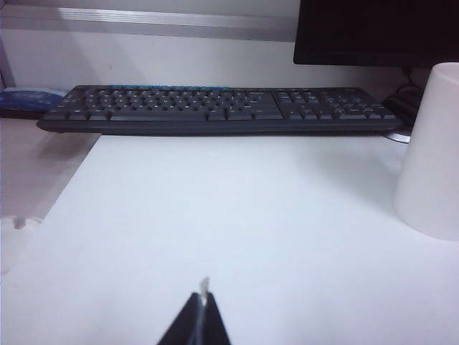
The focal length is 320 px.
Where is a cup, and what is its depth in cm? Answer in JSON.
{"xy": [432, 154], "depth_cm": 24.5}
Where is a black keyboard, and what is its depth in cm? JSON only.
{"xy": [216, 109], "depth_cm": 41.9}
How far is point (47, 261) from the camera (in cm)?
22.9
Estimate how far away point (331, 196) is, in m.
0.311
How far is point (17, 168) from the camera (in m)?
0.414
